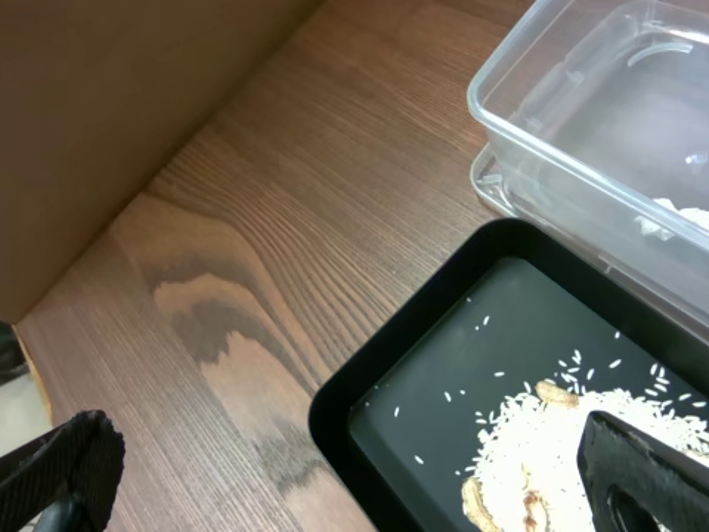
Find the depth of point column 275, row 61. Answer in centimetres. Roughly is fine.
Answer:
50 centimetres, roughly.
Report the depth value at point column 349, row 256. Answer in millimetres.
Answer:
Maybe 378 millimetres.
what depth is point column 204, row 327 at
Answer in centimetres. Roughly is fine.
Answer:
Approximately 41 centimetres.
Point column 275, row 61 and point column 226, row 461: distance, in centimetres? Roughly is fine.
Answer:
About 39 centimetres.
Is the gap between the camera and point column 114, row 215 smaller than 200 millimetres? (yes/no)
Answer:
No
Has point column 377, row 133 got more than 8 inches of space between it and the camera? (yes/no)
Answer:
Yes
